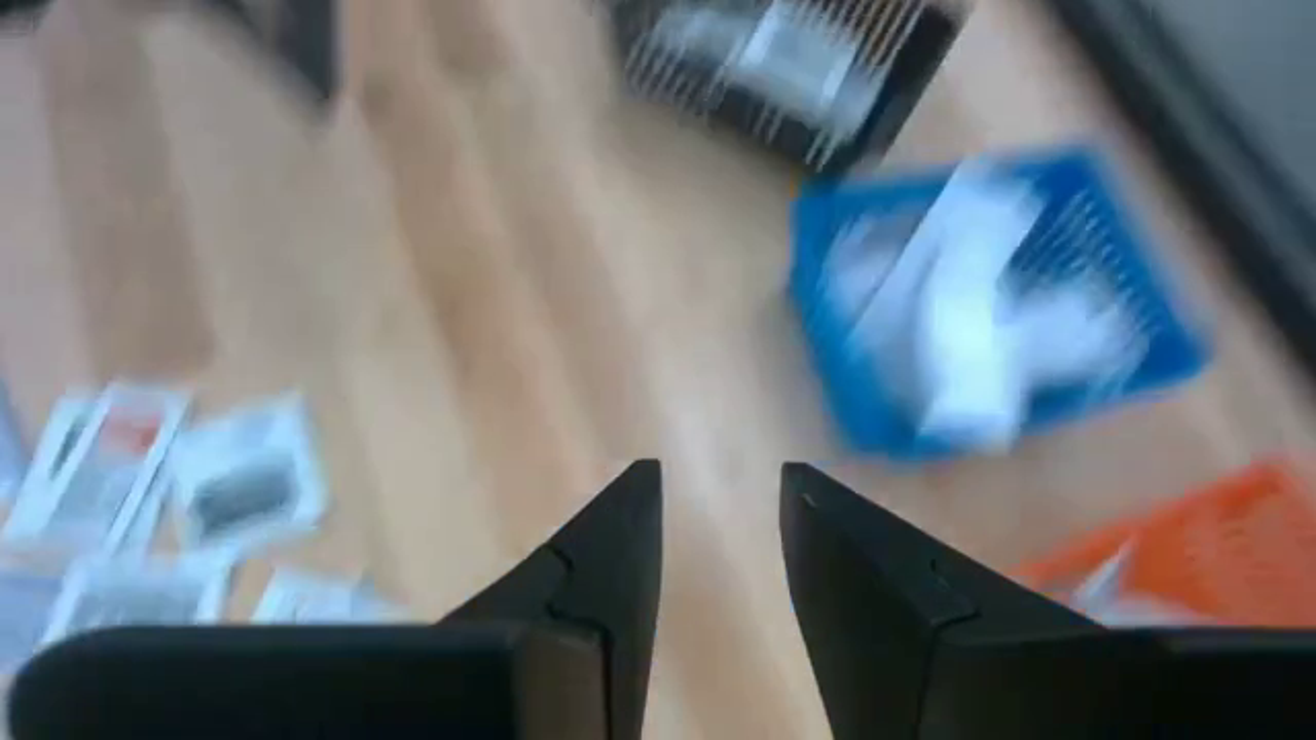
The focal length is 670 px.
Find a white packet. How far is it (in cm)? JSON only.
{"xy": [249, 482], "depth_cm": 26.0}
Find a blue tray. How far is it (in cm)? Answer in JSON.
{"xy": [1084, 239], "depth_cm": 30.1}
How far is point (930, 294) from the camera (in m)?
0.281
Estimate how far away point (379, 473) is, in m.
0.268
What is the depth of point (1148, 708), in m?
0.037
